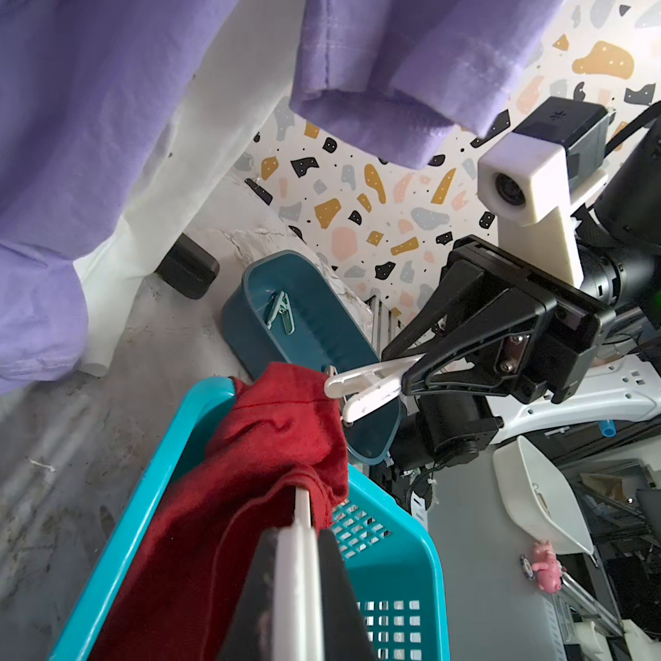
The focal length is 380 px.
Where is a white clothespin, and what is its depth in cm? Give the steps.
Position in the image: (361, 386)
Edges: (370, 365), (384, 404)
Apparent span = √((384 - 370)² + (404 - 365)²) = 41 px
Actual span ≈ 2.2 cm
Distance from the camera = focal length · actual span / apparent span = 380 · 2.2 / 41 = 20.4 cm
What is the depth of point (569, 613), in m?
0.719
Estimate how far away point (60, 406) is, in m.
0.277
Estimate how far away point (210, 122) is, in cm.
25.1
